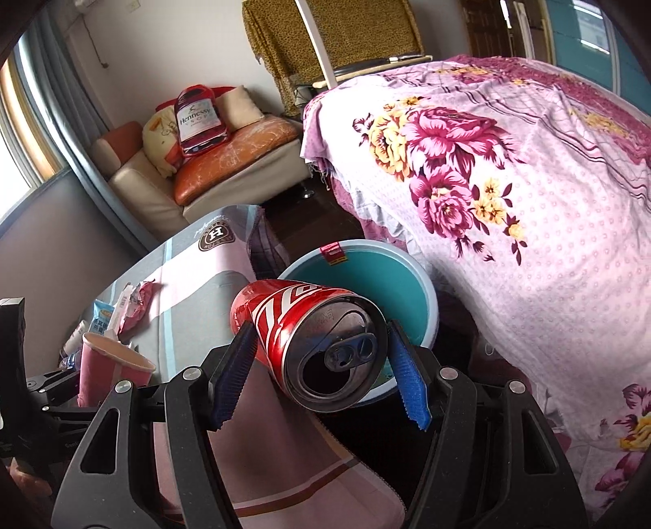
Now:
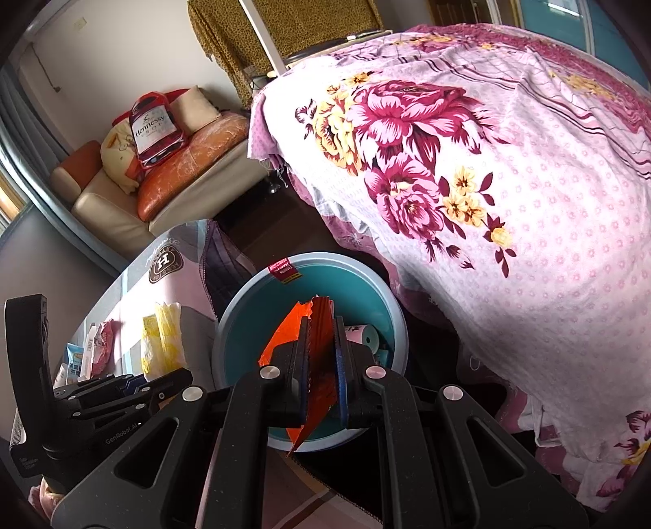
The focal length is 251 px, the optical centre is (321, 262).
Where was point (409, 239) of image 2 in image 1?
[442, 238]
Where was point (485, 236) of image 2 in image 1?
[504, 231]
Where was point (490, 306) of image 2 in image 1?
[506, 292]
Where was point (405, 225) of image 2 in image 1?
[440, 225]
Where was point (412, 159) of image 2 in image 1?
[452, 170]
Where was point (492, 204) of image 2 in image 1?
[511, 206]
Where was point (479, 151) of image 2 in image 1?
[503, 167]
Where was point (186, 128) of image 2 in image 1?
[230, 124]
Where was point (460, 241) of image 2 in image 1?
[485, 237]
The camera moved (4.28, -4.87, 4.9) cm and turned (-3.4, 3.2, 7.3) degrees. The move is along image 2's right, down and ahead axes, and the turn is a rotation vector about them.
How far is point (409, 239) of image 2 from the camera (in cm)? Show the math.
Same point in image 1: (442, 238)
Lens distortion: too large to triangulate
Depth by eye: about 29.7 cm
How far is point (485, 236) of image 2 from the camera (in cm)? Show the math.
Same point in image 1: (504, 231)
Lens distortion: too large to triangulate
Depth by eye: about 17.6 cm
